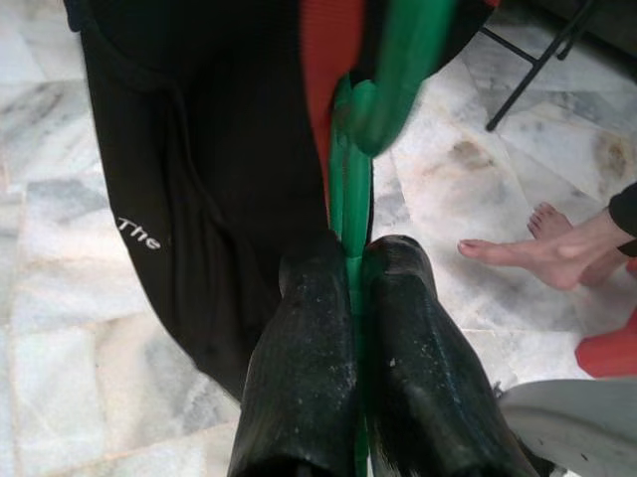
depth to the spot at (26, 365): 73.1 centimetres
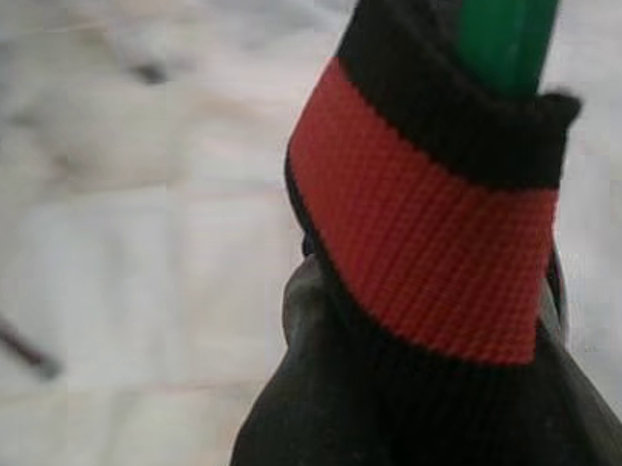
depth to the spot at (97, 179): 89.4 centimetres
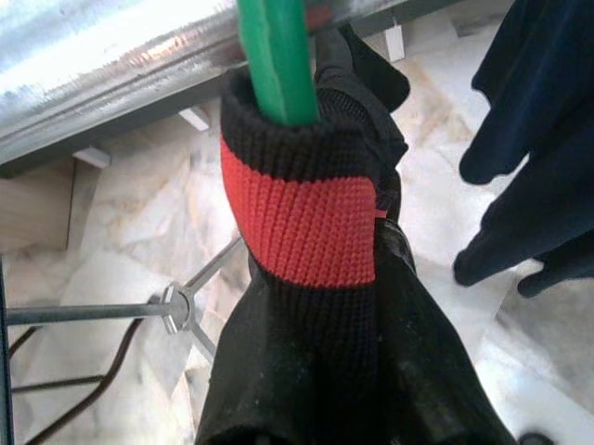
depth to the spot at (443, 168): 79.4 centimetres
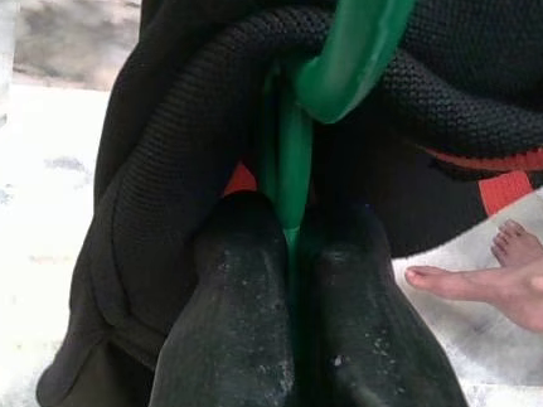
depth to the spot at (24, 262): 80.8 centimetres
